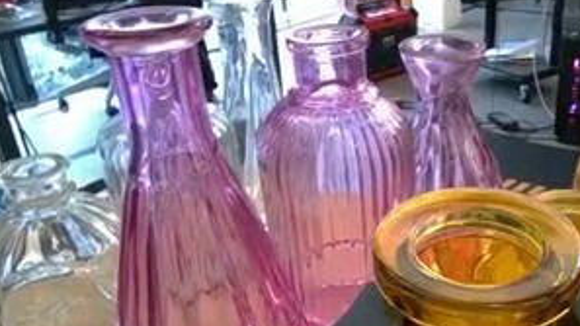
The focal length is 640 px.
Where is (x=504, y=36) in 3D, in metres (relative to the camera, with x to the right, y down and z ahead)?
(1.245, -0.740, 3.558)

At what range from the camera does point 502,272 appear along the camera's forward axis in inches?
3.84

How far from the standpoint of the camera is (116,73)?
0.615ft

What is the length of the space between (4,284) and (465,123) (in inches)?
7.57

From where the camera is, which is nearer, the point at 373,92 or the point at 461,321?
the point at 461,321

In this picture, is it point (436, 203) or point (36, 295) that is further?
point (36, 295)

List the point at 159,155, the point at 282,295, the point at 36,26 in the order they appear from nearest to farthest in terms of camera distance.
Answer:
the point at 159,155 < the point at 282,295 < the point at 36,26

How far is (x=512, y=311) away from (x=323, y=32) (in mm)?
169

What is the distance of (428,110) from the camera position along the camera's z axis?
0.271 metres

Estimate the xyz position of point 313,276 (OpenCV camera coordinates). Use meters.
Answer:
(0.010, 0.044, 0.245)

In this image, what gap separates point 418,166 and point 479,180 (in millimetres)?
27

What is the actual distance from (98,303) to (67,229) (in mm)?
31

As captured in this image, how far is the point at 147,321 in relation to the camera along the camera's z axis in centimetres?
20.4

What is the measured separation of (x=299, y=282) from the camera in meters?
0.247

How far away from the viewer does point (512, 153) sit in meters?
2.631

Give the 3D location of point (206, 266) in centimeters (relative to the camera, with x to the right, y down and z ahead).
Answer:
(-2.5, 3.3, 20.5)

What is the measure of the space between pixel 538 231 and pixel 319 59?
14.6 centimetres

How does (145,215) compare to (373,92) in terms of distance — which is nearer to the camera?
(145,215)

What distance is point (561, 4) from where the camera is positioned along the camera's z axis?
2928 mm

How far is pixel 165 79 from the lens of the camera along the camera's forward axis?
18.7 centimetres

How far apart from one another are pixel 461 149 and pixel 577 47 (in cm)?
264.0

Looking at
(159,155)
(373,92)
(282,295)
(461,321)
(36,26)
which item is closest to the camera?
(461,321)

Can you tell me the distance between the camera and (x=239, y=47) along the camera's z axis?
0.335 m
